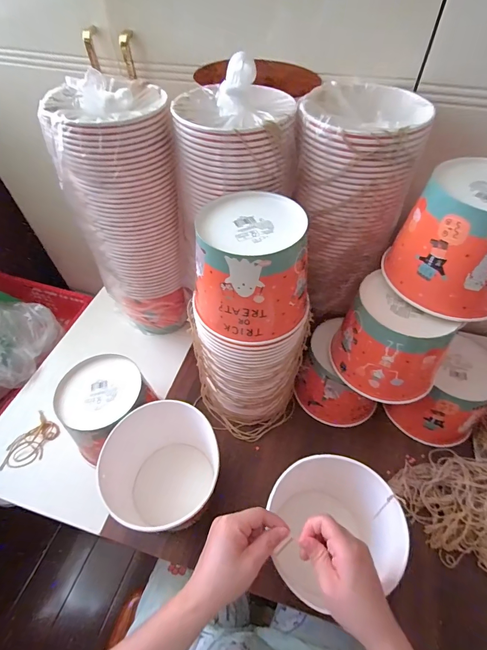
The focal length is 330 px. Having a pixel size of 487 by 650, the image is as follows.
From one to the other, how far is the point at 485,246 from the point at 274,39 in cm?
51.5

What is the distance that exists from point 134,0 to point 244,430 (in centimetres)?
74.2

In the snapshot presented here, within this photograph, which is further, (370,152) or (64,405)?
(64,405)

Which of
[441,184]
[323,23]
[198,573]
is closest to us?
[198,573]

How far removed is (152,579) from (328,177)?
0.701m

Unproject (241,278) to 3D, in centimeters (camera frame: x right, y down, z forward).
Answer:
(-0.2, -5.2, 37.2)

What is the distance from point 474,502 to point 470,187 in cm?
44.1

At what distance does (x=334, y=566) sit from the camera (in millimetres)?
330

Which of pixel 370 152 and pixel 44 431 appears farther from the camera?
pixel 44 431

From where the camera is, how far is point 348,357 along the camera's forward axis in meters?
0.499

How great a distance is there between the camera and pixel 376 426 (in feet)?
2.027

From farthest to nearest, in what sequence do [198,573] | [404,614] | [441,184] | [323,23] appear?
[323,23], [404,614], [441,184], [198,573]

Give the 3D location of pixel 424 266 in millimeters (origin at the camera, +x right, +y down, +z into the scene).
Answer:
(218, -70, 404)

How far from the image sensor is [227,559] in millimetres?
331

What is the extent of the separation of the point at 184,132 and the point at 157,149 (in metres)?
0.071

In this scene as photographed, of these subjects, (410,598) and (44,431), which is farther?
(44,431)

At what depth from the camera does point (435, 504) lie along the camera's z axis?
0.523m

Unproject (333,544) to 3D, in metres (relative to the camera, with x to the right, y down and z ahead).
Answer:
(0.090, 0.220, 0.336)

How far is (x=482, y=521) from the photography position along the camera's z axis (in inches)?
19.14

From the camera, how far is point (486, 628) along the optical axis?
44.6cm

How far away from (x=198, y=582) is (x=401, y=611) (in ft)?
1.150

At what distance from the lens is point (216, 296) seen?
0.409 meters

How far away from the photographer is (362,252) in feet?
1.674
